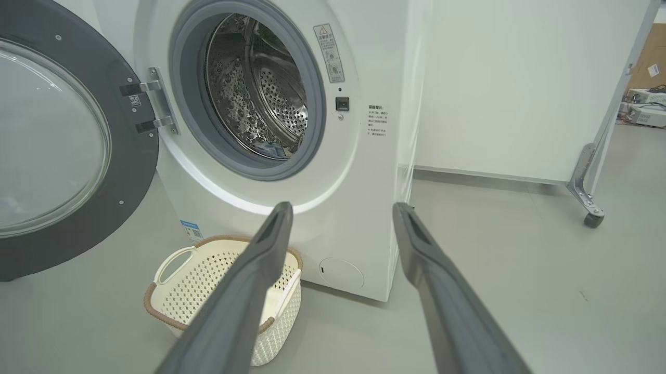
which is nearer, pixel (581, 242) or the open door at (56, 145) open door at (56, 145)
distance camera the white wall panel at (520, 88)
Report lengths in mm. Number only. 845
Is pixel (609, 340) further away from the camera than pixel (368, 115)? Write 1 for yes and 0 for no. 1
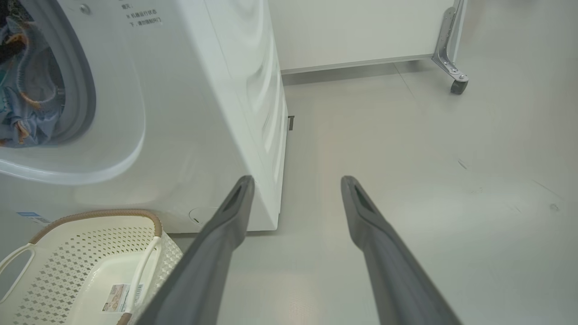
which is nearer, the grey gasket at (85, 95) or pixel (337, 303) grey gasket at (85, 95)
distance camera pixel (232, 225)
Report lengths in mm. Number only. 86
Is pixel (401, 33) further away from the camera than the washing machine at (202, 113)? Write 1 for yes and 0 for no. 1
